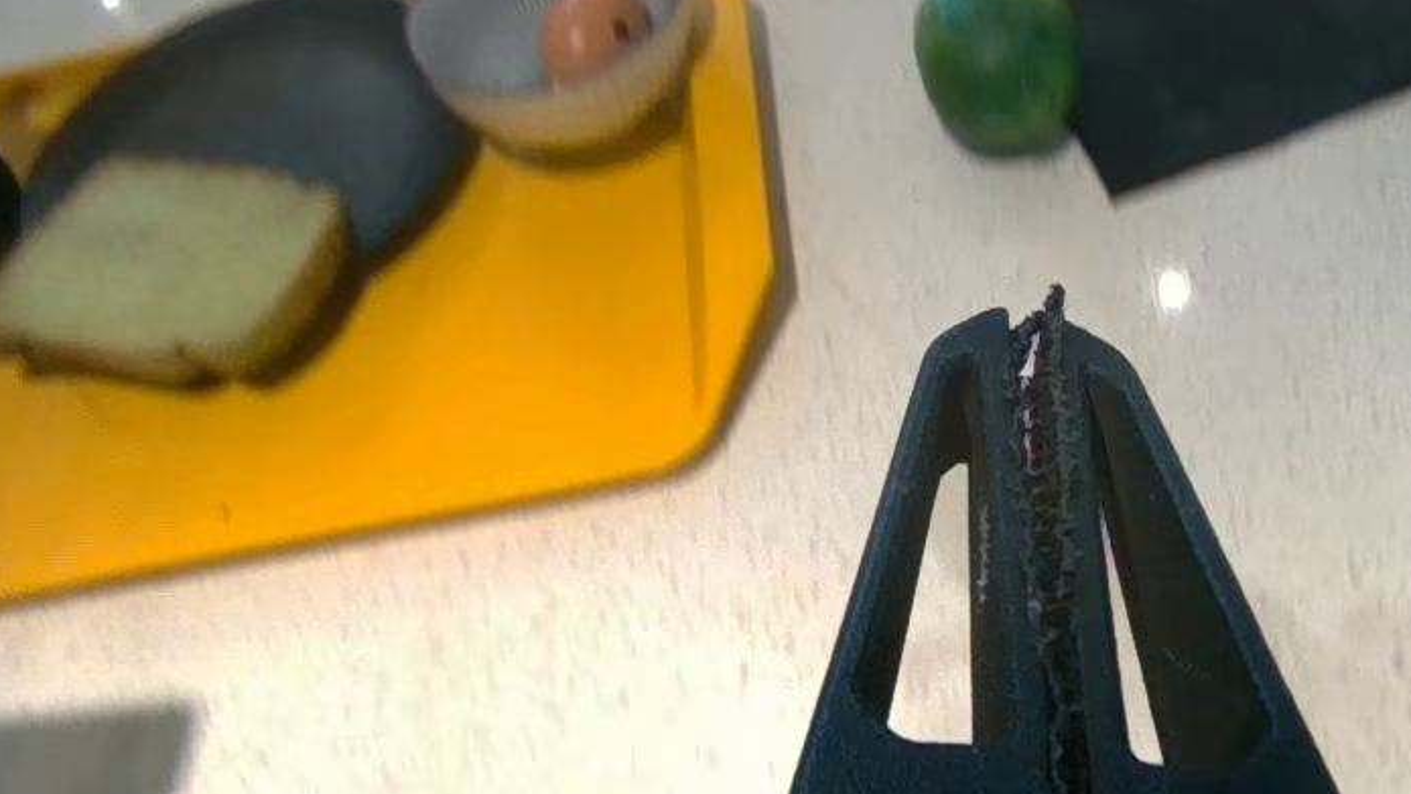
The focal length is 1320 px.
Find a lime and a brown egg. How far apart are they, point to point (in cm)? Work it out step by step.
Lime: at (993, 17), depth ≈ 47.5 cm
Brown egg: at (595, 21), depth ≈ 52.5 cm
Offset across the image ≈ 15.6 cm
Depth offset = 52.5 - 47.5 = 5.0 cm
Straight-line distance = sqrt(offset across the image^2 + depth offset^2) = sqrt(15.6^2 + 5.0^2) = 16.4 cm
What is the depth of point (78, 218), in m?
0.529
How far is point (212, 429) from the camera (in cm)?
50.7
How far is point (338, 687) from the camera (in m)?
0.441
